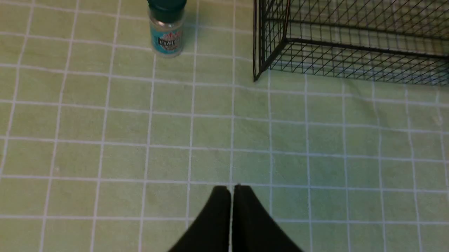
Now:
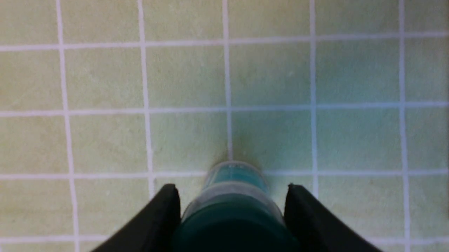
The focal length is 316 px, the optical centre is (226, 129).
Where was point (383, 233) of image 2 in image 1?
[224, 80]
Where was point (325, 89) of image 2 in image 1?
[202, 17]
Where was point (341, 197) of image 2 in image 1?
[206, 63]
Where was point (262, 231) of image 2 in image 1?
moved
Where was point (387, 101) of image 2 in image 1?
[227, 26]
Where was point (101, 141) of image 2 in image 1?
[91, 24]
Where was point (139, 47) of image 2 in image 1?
out of view
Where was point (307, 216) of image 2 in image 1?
on the gripper
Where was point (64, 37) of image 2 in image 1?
out of view
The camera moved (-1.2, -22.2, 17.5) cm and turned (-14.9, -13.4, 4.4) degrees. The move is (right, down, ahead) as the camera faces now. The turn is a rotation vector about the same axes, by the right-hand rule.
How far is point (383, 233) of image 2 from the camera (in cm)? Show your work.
In image 1: (224, 80)
Lens distortion: small
With the camera's turn undone = (224, 80) rotated by (14.9, 13.4, -4.4) degrees = (295, -15)
Disparity in y = -15 − 233 = -248 px
Pixels from centre = -15 − 129 = -144 px
Depth = (focal length × move down − pixels from centre × move ahead) ÷ disparity = (316 × (-22.2) − (-144) × 17.5) ÷ (-248) = (-7015.2 − (-2520)) ÷ (-248) = -4495.2 ÷ (-248) = 18.1 cm
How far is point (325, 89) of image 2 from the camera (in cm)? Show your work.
In image 1: (202, 17)
Lens distortion: small
With the camera's turn undone = (202, 17) rotated by (14.9, 13.4, -4.4) degrees = (265, -89)
Disparity in y = -89 − 89 = -178 px
Pixels from centre = -89 − 129 = -218 px
Depth = (focal length × move down − pixels from centre × move ahead) ÷ disparity = (316 × (-22.2) − (-218) × 17.5) ÷ (-178) = (-7015.2 − (-3815)) ÷ (-178) = -3200.2 ÷ (-178) = 18.0 cm
